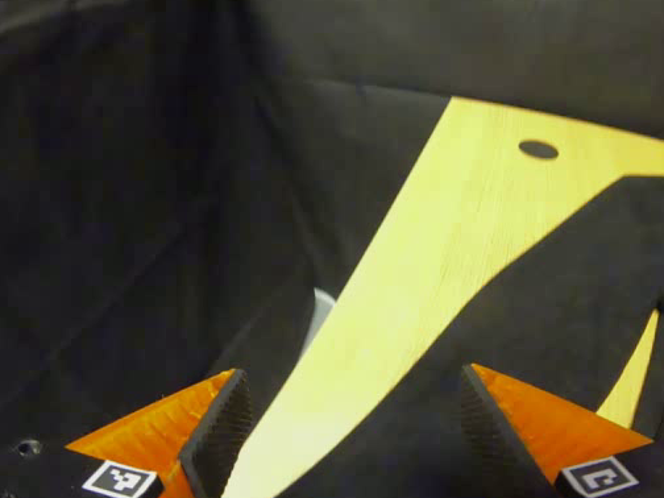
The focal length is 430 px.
Can you measure pixel x=63, y=319 to pixel x=189, y=173? Report lengths in inches. -> 11.5 inches
Can you measure pixel x=349, y=193 to pixel x=316, y=231? Report lengths in inches. -> 6.0 inches
Can you measure pixel x=264, y=493 to pixel x=539, y=337? Report lengths in inches. -> 7.9 inches
Pixel x=63, y=319 is it farther from camera than pixel x=349, y=193? Yes or no? -> No
Camera distance of pixel x=264, y=493? Report lengths in inches. -> 7.5 inches
What's the distance to pixel x=316, y=231 from the camera position? Report lengths in inches. -> 37.0 inches
Is pixel x=539, y=337 at less than 5 inches from the camera? Yes or no? -> No
From the camera, how far is pixel x=260, y=236? Report lengths in inches. -> 31.7 inches
